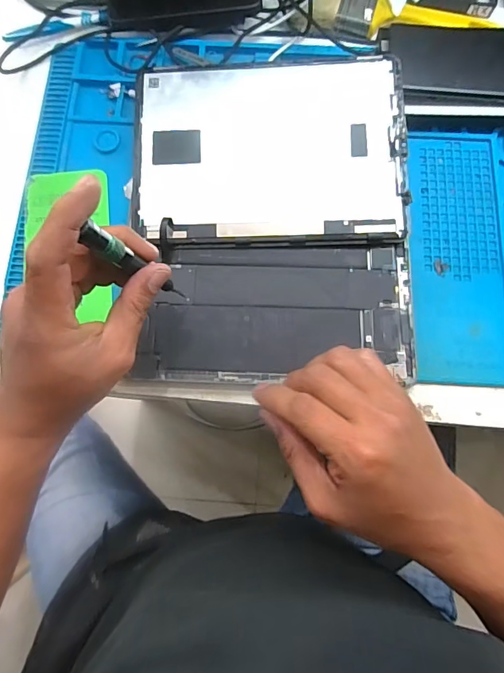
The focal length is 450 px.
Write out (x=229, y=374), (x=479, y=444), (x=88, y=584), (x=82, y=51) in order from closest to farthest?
1. (x=229, y=374)
2. (x=82, y=51)
3. (x=88, y=584)
4. (x=479, y=444)

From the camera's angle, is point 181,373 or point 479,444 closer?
point 181,373

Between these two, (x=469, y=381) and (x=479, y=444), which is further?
(x=479, y=444)

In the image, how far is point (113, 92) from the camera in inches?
16.47

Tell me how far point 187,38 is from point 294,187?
0.639 ft

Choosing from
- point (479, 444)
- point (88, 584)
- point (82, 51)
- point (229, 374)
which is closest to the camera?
point (229, 374)

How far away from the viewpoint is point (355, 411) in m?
0.280

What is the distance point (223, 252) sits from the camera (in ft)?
1.277

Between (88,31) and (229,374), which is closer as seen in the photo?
(229,374)

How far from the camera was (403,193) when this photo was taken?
1.251 ft

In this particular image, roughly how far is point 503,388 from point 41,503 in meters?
0.581

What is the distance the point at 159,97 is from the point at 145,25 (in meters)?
0.092

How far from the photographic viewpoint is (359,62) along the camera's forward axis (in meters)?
0.390

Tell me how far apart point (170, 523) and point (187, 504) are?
597mm

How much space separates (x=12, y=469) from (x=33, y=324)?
0.106m

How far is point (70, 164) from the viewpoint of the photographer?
1.340ft

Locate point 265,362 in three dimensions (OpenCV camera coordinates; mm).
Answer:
(11, 19, 374)

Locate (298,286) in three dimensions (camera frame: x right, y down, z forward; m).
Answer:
(0.040, -0.044, 0.383)

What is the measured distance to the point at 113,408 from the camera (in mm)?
1089

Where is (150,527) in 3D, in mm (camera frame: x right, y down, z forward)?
(-112, 206, 519)

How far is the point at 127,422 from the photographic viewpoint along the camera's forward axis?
1.099 meters

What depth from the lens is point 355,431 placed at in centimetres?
27.4

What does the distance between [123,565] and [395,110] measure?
49.6 centimetres
